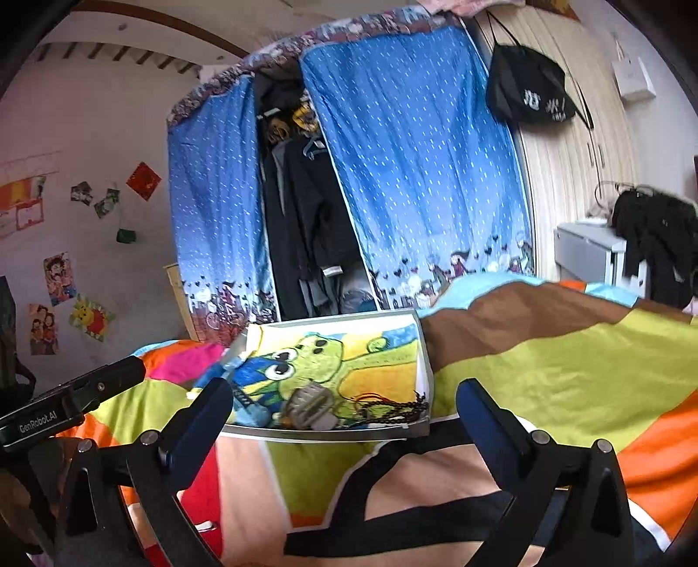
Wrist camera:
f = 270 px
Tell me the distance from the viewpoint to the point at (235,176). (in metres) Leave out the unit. 1.002
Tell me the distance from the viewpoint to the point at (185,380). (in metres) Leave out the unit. 0.544
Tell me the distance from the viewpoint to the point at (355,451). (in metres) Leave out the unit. 0.285
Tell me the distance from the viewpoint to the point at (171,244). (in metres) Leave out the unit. 2.220
